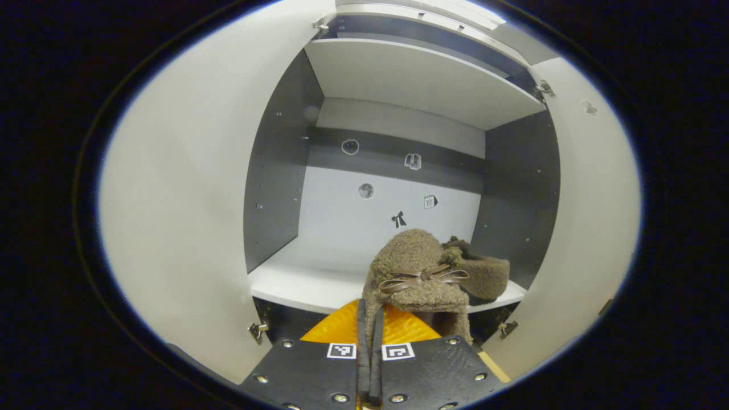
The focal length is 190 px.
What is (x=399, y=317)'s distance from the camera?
90 millimetres

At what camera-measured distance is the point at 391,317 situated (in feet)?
0.299

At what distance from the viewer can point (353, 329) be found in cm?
8.0

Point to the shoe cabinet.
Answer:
[273,188]
